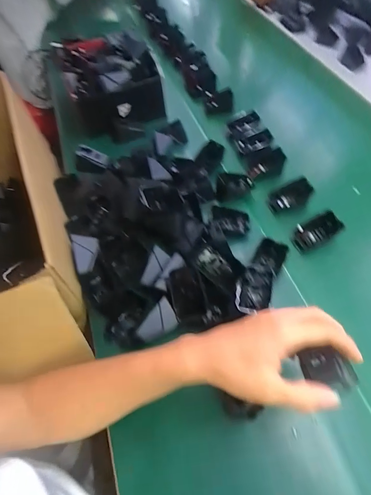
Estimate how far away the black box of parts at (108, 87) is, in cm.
66.1
